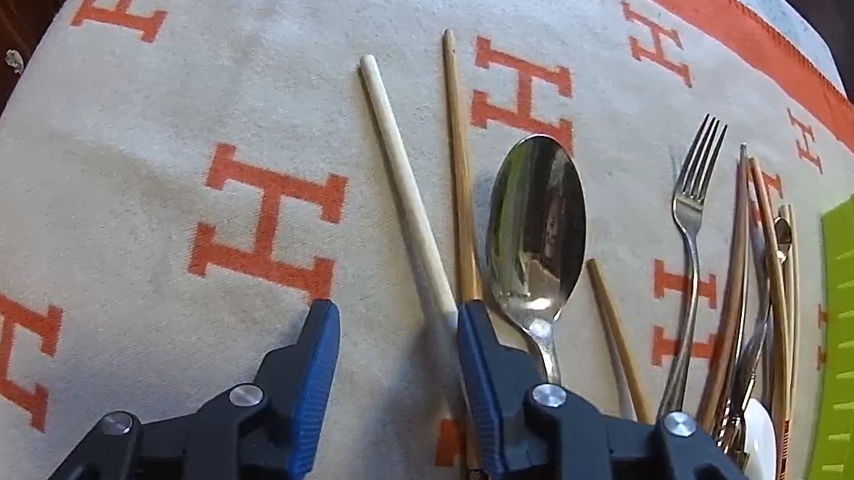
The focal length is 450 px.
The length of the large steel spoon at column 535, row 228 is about 6.4 cm.
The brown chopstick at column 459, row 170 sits 15.2 cm from the camera.
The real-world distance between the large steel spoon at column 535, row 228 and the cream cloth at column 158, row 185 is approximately 12.1 cm.
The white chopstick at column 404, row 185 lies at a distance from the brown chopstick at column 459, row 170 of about 2.0 cm.
